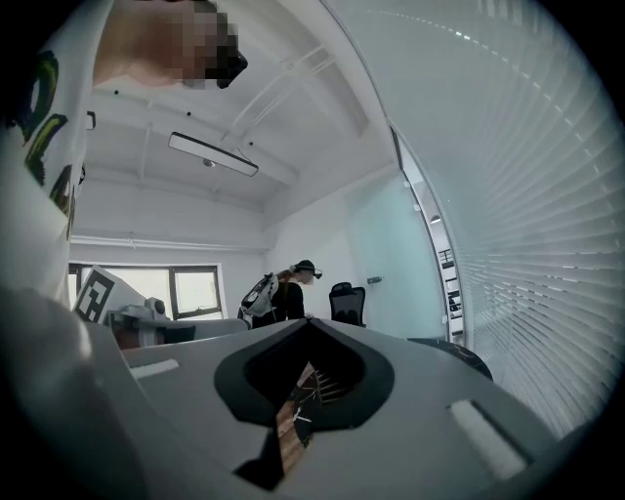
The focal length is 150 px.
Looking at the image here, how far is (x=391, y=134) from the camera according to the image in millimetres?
1172

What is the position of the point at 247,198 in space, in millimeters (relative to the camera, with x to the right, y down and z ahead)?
(-1540, -1139, 3255)

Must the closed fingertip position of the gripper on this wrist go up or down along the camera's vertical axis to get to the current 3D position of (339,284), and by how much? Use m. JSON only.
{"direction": "down", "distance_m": 0.465}

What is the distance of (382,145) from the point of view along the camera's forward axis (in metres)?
1.95

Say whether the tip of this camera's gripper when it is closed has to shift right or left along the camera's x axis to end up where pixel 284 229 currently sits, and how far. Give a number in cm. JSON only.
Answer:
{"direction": "left", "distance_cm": 57.5}

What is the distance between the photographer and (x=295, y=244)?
2.86 meters

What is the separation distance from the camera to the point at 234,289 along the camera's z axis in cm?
284.8

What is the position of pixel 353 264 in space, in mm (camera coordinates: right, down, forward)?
(612, 268, 2113)

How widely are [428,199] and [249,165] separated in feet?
8.48

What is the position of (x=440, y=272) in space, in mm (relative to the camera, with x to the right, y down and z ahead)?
(1569, 326, 1422)

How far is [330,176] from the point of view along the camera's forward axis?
2493 millimetres

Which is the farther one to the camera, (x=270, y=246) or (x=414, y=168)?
(x=270, y=246)

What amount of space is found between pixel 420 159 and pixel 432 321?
1.83 m

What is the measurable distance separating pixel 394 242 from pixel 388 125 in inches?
54.10

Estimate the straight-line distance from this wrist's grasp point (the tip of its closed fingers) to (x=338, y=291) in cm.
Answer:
192.9

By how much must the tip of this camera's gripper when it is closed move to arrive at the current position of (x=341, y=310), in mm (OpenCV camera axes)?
(397, 792, 1713)

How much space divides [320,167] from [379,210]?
1.48 metres

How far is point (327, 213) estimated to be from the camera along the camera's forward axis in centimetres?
246.5

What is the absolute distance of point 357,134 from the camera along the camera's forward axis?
87.38 inches

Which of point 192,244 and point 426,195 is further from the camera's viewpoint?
point 192,244

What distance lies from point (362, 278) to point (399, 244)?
2.284 ft

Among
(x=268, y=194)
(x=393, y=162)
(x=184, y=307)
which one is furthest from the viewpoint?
(x=268, y=194)

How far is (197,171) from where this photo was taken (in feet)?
6.66

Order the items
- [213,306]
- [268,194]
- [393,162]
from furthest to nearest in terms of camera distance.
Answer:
[268,194], [213,306], [393,162]

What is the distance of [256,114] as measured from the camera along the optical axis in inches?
58.74

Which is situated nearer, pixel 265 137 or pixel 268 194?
pixel 265 137

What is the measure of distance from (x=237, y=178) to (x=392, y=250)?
117.83 inches
